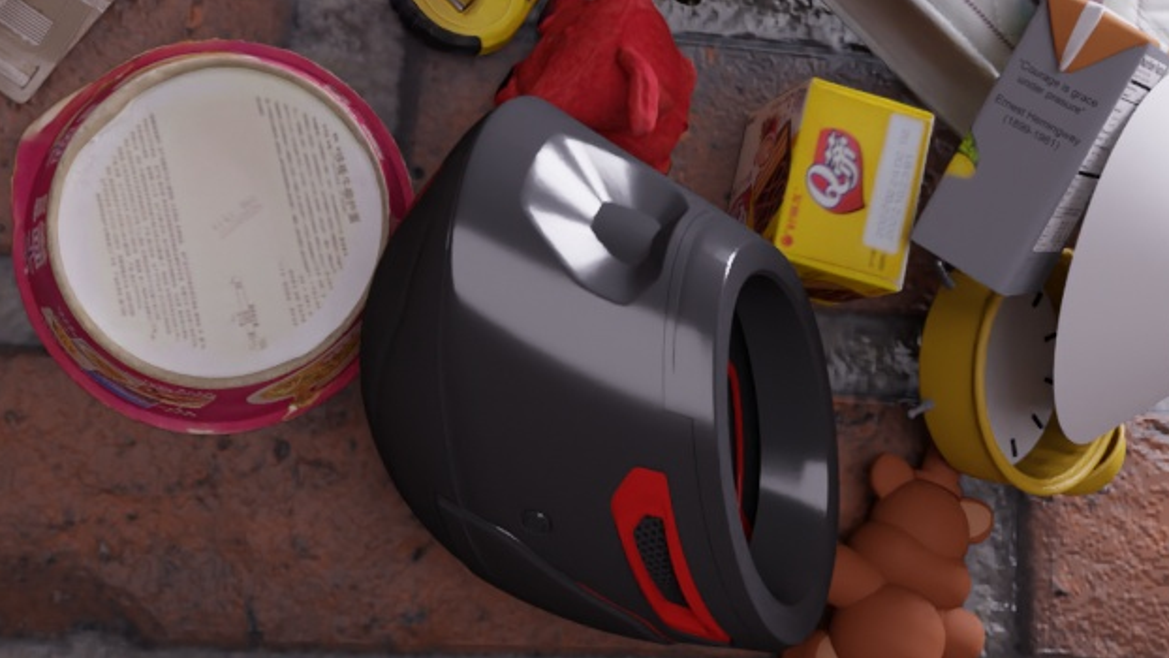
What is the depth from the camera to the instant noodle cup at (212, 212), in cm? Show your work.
Opposite edges: (11, 200), (412, 200)
True size across the line of sight ≈ 17.2 cm
Size in pixels = 412 - 11 = 401 px
Focal length ≈ 1720 px
Distance = focal length · true size / size in pixels = 1720 · 17.2 / 401 = 73.8 cm
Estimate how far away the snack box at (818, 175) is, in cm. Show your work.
Opposite edges: (858, 89), (817, 298)
True size across the line of sight ≈ 9.8 cm
Size in pixels = √((858 - 817)² + (298 - 89)²) = 213 px
Distance = focal length · true size / size in pixels = 1720 · 9.8 / 213 = 79.1 cm
